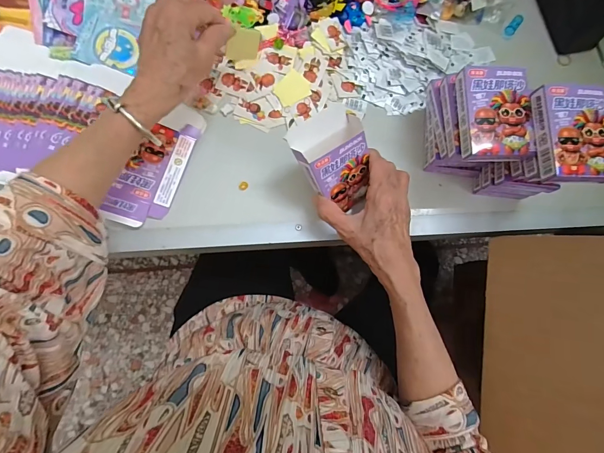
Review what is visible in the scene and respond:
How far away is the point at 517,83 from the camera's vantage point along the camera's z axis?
318 millimetres

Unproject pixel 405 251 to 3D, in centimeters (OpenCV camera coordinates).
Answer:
(10.7, 2.6, 34.0)

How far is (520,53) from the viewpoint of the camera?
0.457m

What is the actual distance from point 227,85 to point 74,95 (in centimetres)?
16.6

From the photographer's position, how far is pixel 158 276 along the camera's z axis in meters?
1.034

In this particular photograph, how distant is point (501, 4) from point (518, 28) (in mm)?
42

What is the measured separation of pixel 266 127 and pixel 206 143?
7.5 cm

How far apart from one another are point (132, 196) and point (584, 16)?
2.046 feet

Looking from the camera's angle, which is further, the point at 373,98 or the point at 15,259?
the point at 373,98

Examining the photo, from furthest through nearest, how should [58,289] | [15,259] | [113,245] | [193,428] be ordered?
1. [113,245]
2. [58,289]
3. [15,259]
4. [193,428]

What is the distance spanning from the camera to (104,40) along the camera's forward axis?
0.434 m

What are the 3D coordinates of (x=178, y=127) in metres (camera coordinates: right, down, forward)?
(-0.143, -0.116, 0.417)

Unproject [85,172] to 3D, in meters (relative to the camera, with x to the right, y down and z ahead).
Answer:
(-0.177, -0.044, 0.299)

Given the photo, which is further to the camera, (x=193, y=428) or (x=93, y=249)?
(x=93, y=249)

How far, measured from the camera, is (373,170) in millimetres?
355

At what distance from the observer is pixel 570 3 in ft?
1.422

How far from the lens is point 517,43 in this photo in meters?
0.458

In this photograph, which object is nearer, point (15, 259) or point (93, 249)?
point (15, 259)

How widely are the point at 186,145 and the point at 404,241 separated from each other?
0.278 m

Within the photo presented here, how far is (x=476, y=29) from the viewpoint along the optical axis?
1.508 ft

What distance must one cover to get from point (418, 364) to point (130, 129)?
1.149ft

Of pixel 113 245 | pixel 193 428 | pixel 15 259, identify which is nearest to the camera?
pixel 193 428

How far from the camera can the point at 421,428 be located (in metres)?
0.331
